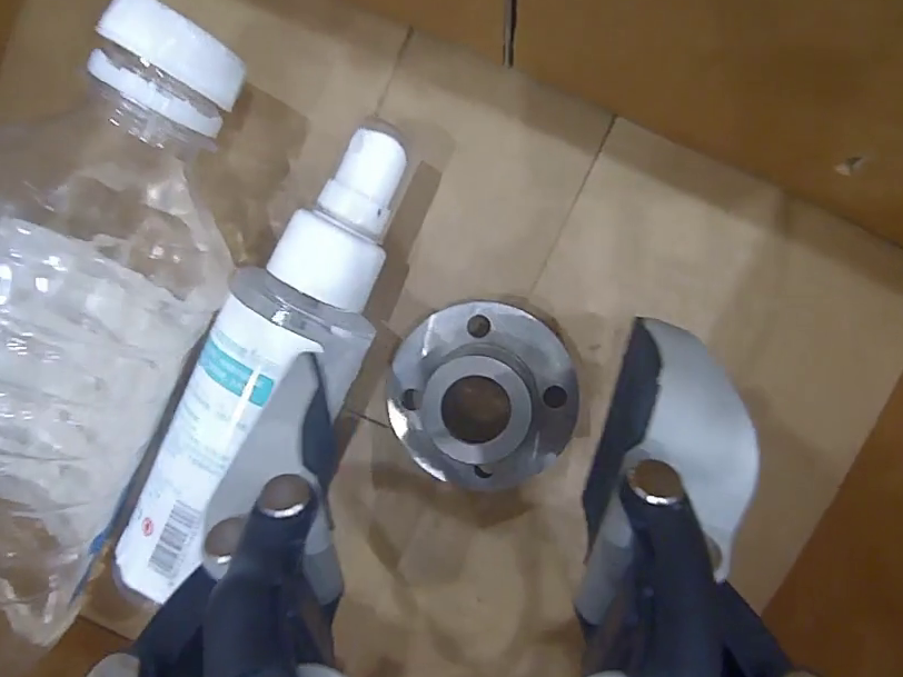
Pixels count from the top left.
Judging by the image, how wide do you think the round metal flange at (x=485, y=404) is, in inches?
Close to 2.1 in.
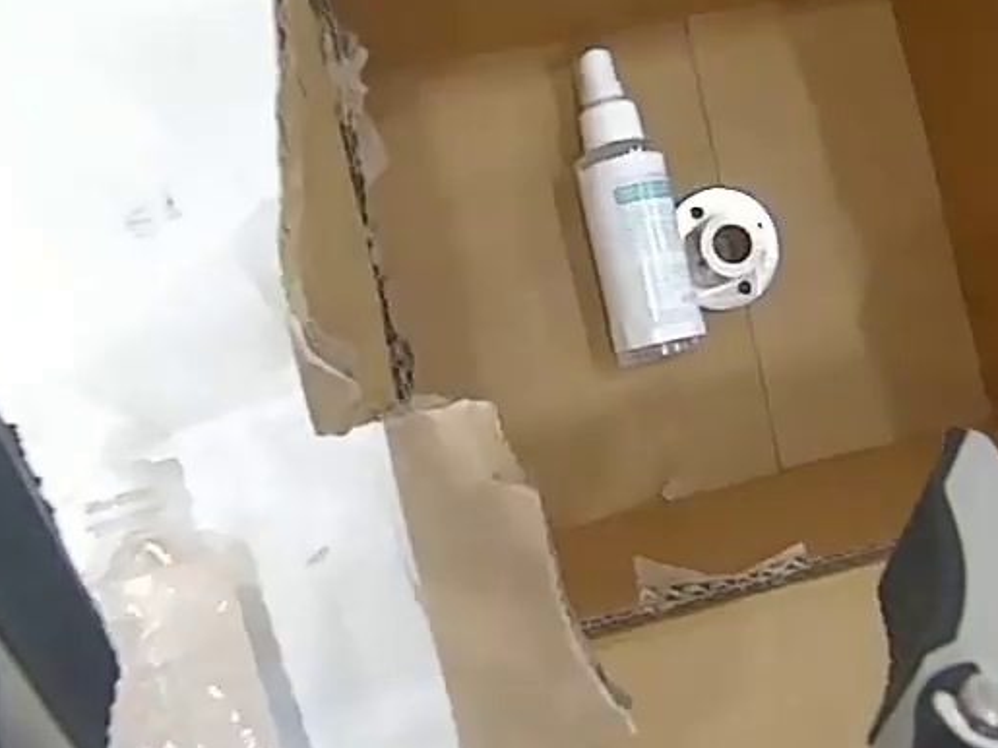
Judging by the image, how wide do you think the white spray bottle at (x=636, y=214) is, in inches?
Close to 1.6 in.
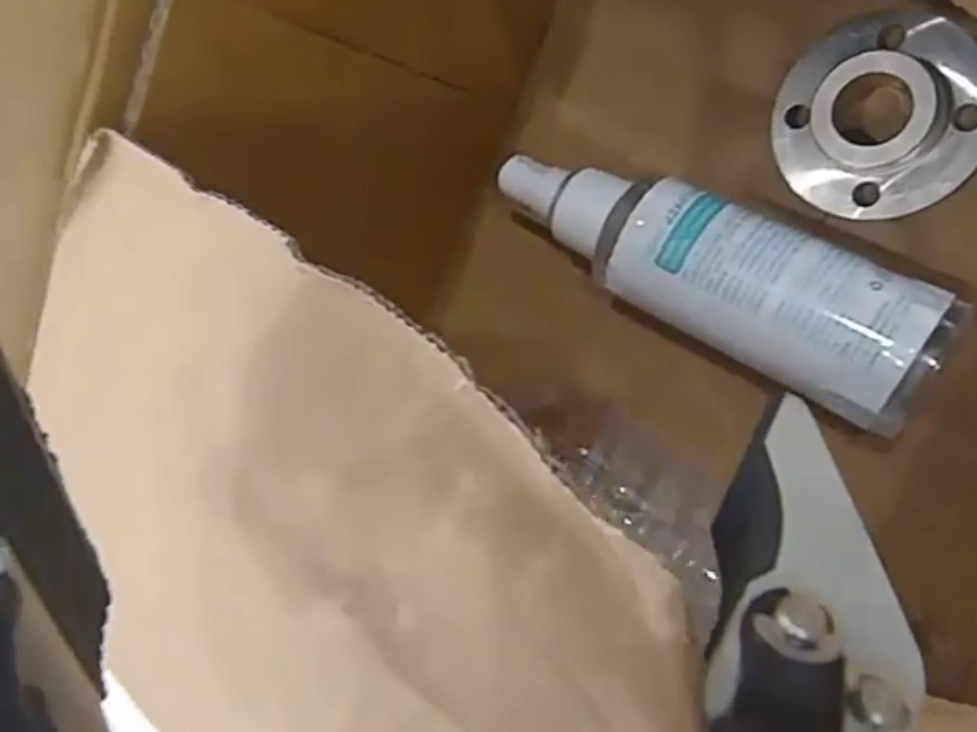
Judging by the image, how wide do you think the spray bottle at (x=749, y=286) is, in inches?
Close to 1.5 in.
